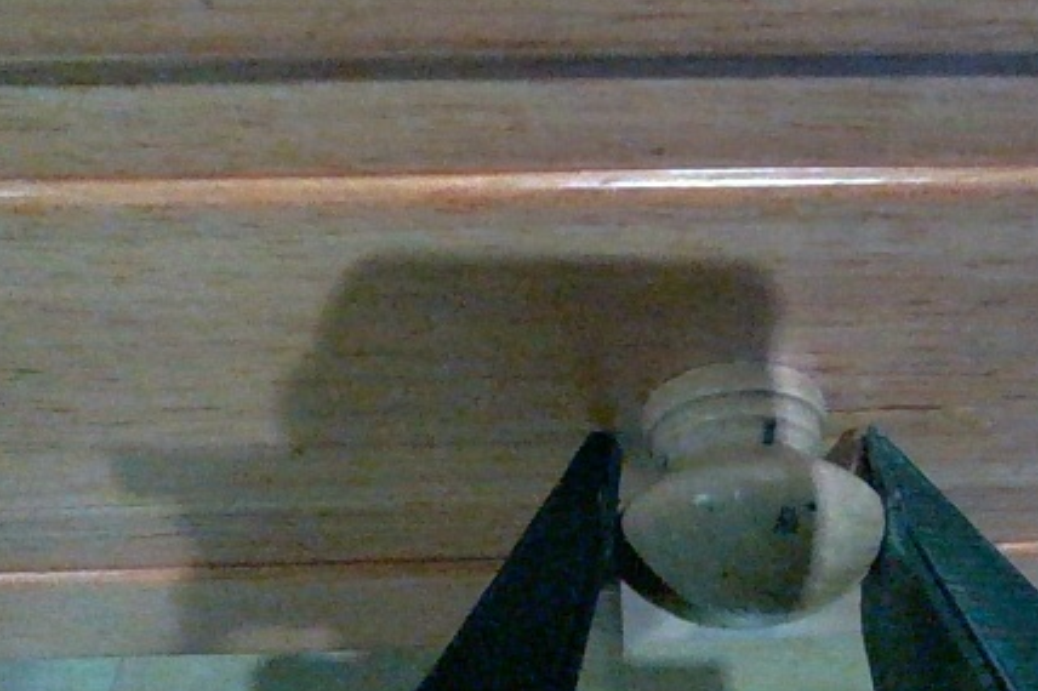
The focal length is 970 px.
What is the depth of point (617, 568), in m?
0.084
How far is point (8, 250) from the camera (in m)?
0.073
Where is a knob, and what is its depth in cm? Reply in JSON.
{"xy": [750, 527], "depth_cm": 8.1}
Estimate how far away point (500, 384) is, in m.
0.091
